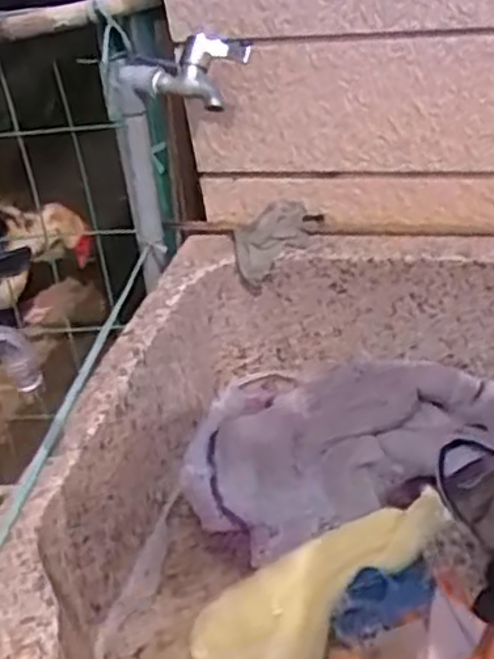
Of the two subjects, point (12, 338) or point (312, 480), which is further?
point (312, 480)

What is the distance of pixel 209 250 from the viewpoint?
901 mm

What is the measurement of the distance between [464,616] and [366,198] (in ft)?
1.373

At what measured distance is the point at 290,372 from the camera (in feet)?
3.169

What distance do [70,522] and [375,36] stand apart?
0.518m

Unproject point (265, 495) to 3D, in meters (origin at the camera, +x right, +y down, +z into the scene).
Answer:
(0.020, 0.159, 0.811)

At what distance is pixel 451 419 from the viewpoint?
854 millimetres

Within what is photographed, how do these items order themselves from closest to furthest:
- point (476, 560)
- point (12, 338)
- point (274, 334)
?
point (12, 338) < point (476, 560) < point (274, 334)

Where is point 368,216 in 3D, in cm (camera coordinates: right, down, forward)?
(13.6, -12.6, 86.6)

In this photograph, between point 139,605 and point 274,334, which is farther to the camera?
point 274,334

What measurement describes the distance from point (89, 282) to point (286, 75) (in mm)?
1856

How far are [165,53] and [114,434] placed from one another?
1.826 feet

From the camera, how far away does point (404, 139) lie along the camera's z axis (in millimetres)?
799

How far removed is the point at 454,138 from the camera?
2.559ft

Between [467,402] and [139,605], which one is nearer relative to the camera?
[139,605]

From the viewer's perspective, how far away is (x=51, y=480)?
664mm

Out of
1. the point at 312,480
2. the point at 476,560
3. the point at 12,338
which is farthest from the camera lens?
the point at 312,480

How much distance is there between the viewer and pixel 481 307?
2.719 feet

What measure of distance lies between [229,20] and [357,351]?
39.3 cm

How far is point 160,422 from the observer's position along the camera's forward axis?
2.728 ft

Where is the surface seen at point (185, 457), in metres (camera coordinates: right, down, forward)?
(-0.063, 0.130, 0.865)

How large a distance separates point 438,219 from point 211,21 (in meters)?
0.321

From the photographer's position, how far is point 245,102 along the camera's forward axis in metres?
0.832
